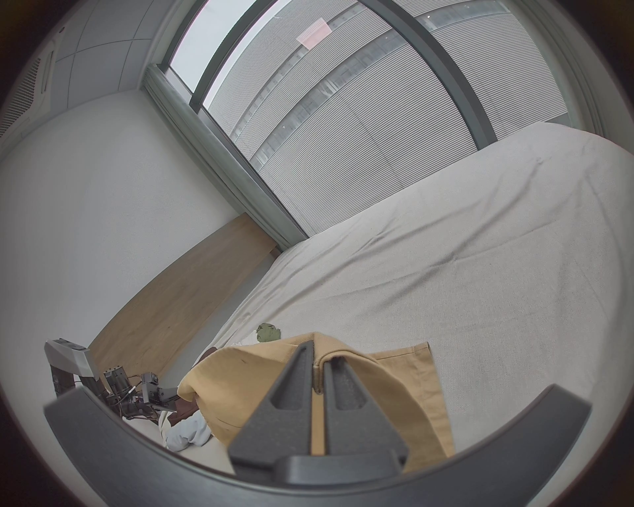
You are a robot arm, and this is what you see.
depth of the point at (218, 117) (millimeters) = 1059
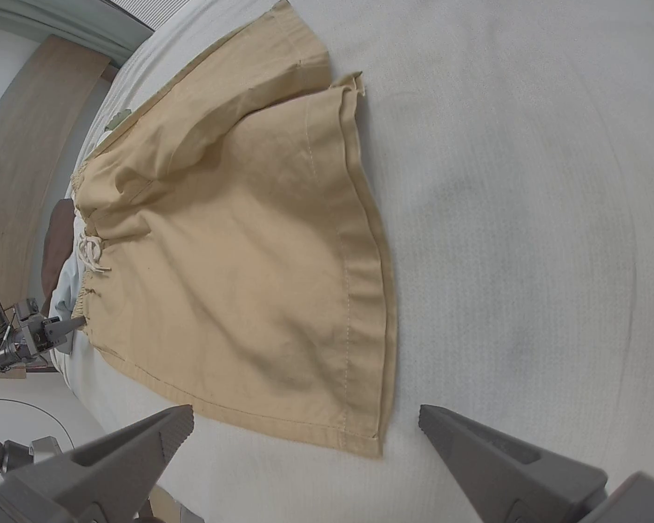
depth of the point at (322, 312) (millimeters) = 131
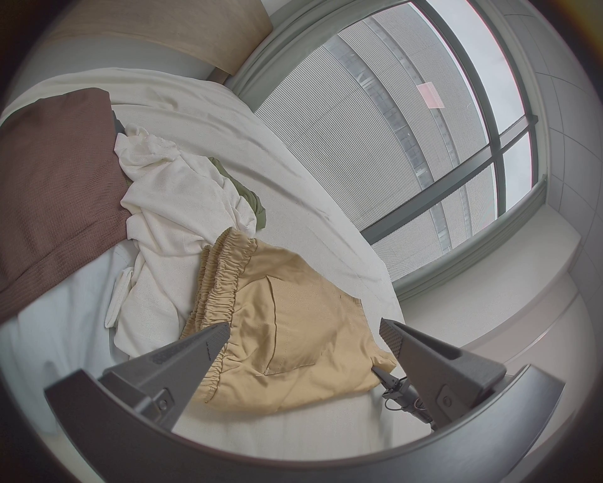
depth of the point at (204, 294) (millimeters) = 124
